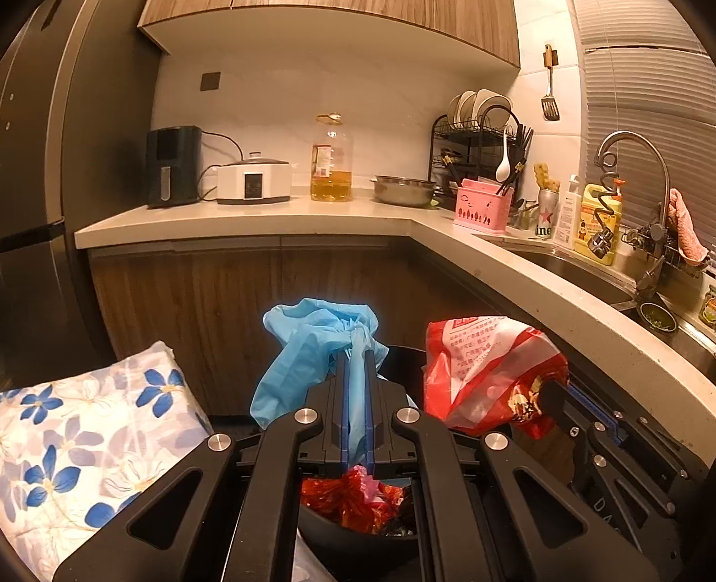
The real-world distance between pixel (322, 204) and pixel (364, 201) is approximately 0.280 metres.
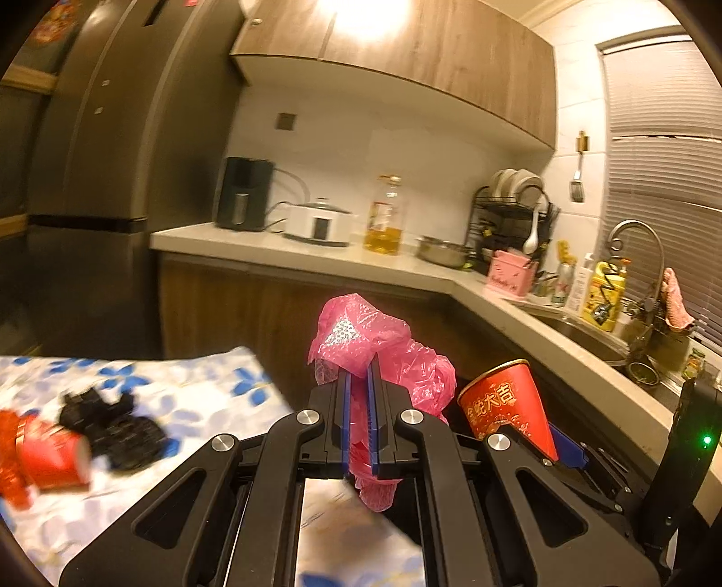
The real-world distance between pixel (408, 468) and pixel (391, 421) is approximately 0.017 metres.
